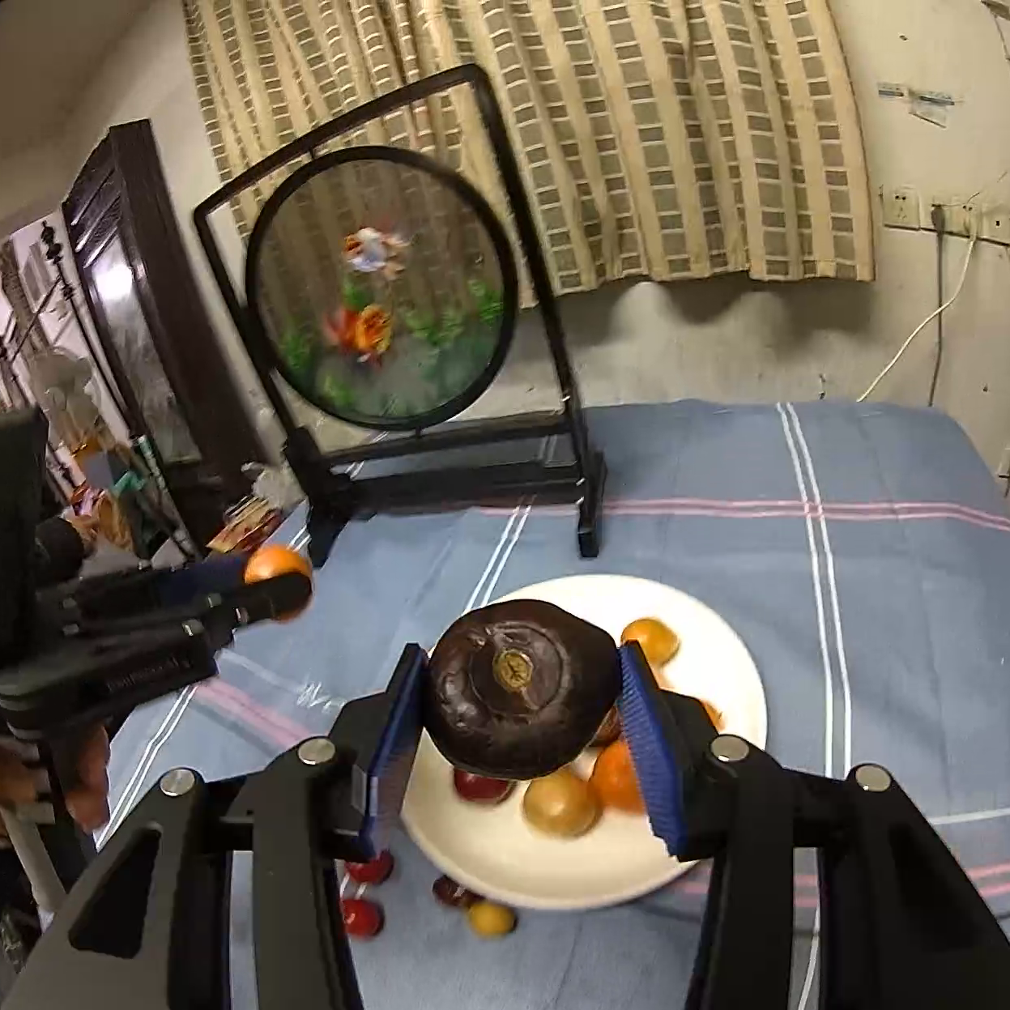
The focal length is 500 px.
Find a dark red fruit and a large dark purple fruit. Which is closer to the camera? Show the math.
Dark red fruit: at (381, 871), depth: about 26.4 cm
Large dark purple fruit: at (525, 678), depth: about 10.7 cm
Compare the depths: 10.7 < 26.4
Closer: large dark purple fruit
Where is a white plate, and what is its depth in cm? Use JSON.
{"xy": [489, 850], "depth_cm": 26.8}
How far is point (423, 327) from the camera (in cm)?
43.6
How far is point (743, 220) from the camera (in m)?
0.731
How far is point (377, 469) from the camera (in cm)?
70.7
